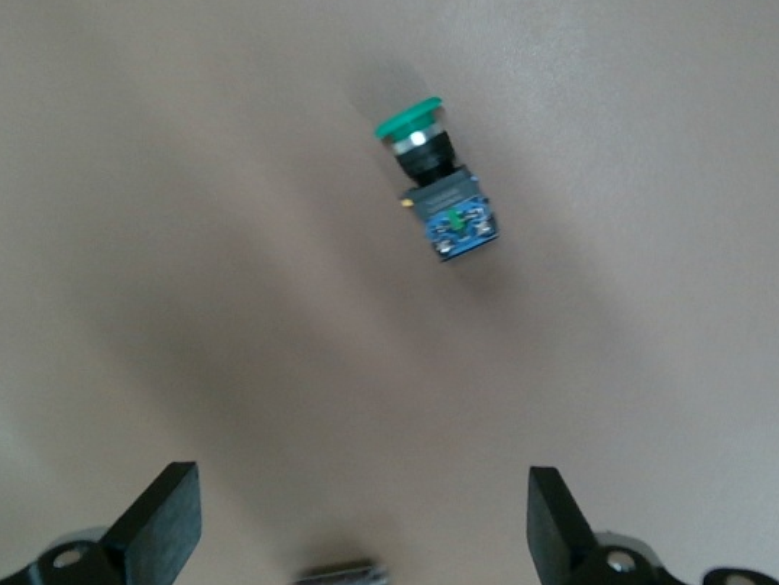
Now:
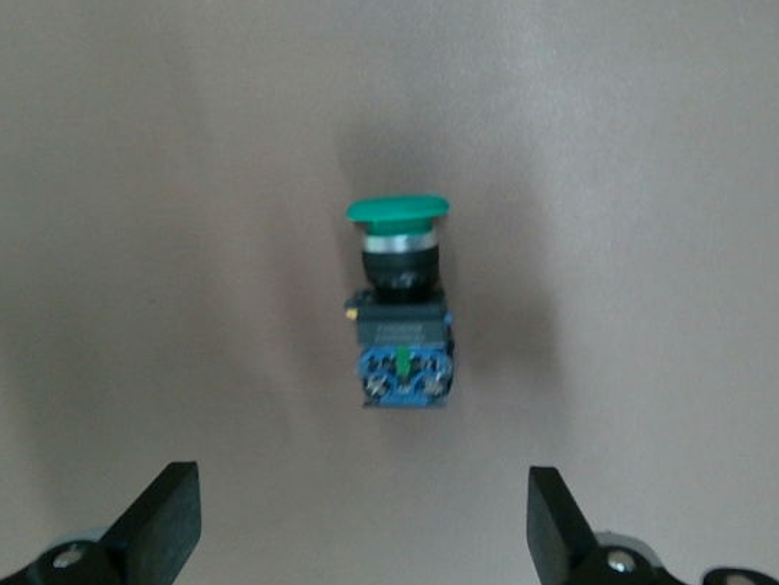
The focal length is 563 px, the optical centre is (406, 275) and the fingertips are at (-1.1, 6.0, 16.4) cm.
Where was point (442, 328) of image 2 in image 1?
[472, 185]
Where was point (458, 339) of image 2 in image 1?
[488, 195]
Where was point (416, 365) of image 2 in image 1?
[465, 217]
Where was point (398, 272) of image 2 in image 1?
[425, 158]
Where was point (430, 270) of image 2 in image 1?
[446, 148]
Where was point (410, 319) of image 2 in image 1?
[447, 187]
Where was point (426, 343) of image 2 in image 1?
[465, 199]
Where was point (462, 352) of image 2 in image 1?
[495, 202]
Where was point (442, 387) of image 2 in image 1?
[490, 225]
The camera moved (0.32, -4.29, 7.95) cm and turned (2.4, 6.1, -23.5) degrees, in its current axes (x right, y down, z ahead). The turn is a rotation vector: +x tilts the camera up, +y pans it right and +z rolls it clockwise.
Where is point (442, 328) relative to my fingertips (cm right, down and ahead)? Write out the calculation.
Match in image 1: (472, 185)
Lens distortion: small
With the camera's turn undone = (472, 185) rotated by (-2.4, -6.1, 23.5) degrees = (438, 230)
Shift in y = 230 − 328 = -98 px
Pixels from centre = 230 − 275 = -45 px
Depth = (focal length × move down − pixels from centre × move ahead) / shift = (563 × (-4.29) − (-45) × 7.95) / (-98) = (-2415.27 − (-357.75)) / (-98) = -2057.52 / (-98) = 21.0 cm
Right of the camera = (x − centre x) × depth / focal length = (442 − 406) × 21.0 / 563 = 1.3 cm
Down from the camera = (y − centre y) × depth / focal length = (328 − 275) × 21.0 / 563 = 2.0 cm
Offset = (right, down, depth) − fingertips = (1.3, 2.0, 21.0) − (-1.1, 6.0, 16.4) = (2.4, -4.0, 4.6) cm
Between the fingers? no
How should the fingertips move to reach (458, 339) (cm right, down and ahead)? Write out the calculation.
Match in image 1: (488, 195)
Lens distortion: small
With the camera's turn undone = (488, 195) rotated by (-2.4, -6.1, 23.5) degrees = (449, 246)
Shift in y = 246 − 339 = -93 px
Pixels from centre = 246 − 275 = -29 px
Depth = (focal length × move down − pixels from centre × move ahead) / shift = (563 × (-4.29) − (-29) × 7.95) / (-93) = (-2415.27 − (-230.55)) / (-93) = -2184.72 / (-93) = 23.5 cm
Right of the camera = (x − centre x) × depth / focal length = (458 − 406) × 23.5 / 563 = 2.2 cm
Down from the camera = (y − centre y) × depth / focal length = (339 − 275) × 23.5 / 563 = 2.7 cm
Offset = (right, down, depth) − fingertips = (2.2, 2.7, 23.5) − (-1.1, 6.0, 16.4) = (3.3, -3.3, 7.1) cm
Between the fingers? no
